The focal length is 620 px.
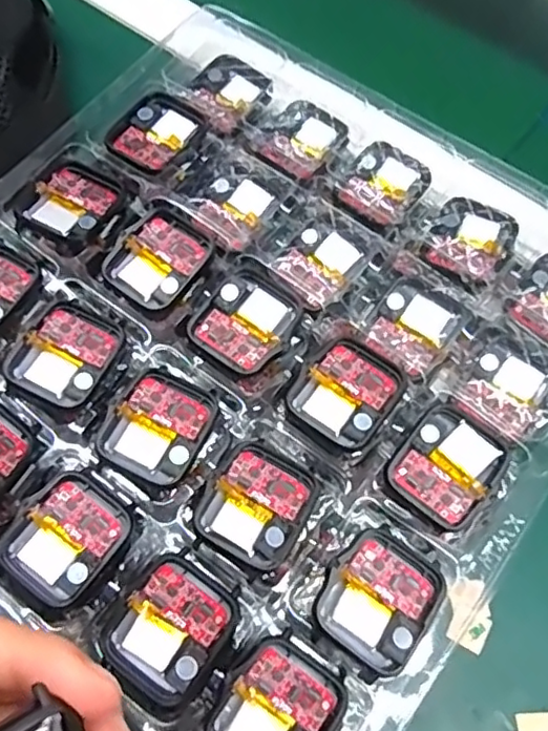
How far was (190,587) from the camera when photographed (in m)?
0.214

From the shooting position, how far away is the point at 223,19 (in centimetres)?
32.9

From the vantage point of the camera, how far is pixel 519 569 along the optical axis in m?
0.272

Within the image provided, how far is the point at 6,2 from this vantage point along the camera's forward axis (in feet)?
1.045

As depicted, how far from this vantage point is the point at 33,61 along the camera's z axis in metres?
0.316

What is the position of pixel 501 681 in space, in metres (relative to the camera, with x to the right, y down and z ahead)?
(0.092, 0.129, 0.250)

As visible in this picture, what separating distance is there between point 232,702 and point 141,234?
0.623 feet

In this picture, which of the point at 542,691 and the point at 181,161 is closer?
the point at 542,691

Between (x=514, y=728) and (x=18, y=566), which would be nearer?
(x=18, y=566)

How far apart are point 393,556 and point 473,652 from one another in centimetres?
6.9

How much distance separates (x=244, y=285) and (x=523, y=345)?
12.3cm

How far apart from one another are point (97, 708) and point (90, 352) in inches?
5.56

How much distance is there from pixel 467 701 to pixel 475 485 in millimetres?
88

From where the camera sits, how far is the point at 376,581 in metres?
0.220

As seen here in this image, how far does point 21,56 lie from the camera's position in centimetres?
31.0

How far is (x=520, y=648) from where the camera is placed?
0.255m

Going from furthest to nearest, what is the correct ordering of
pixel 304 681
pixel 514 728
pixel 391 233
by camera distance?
pixel 391 233
pixel 514 728
pixel 304 681

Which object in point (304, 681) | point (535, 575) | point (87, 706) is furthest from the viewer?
point (535, 575)

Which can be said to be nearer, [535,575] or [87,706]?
[87,706]

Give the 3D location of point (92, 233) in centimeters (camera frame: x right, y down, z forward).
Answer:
(-7.9, -5.7, 26.9)

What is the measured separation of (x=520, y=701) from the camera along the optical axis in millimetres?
247

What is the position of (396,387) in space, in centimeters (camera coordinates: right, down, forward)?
(4.9, 1.0, 25.3)

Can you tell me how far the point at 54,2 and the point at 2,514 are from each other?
0.296 meters
